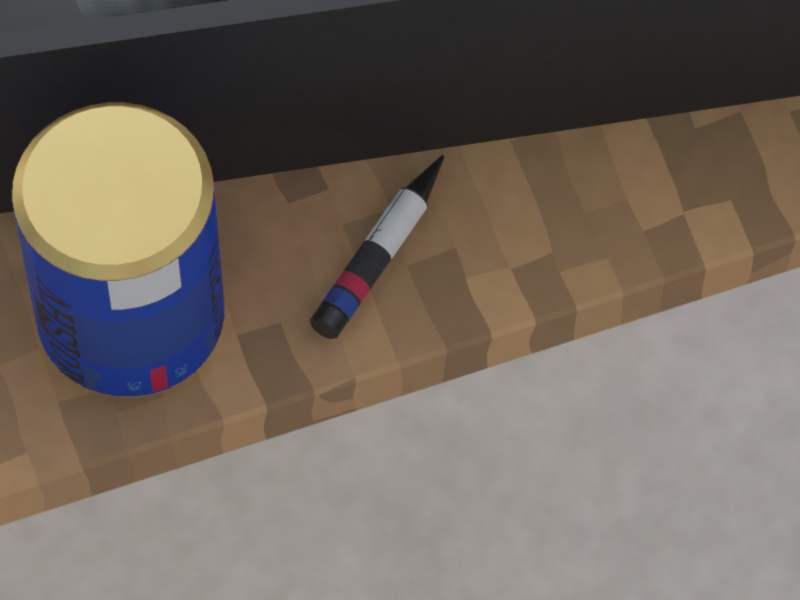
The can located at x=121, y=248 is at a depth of 1.31 m.
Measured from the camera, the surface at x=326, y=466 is 2.41 m away.
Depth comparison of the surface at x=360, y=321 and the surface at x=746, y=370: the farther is the surface at x=746, y=370.
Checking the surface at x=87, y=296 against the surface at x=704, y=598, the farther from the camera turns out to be the surface at x=704, y=598.
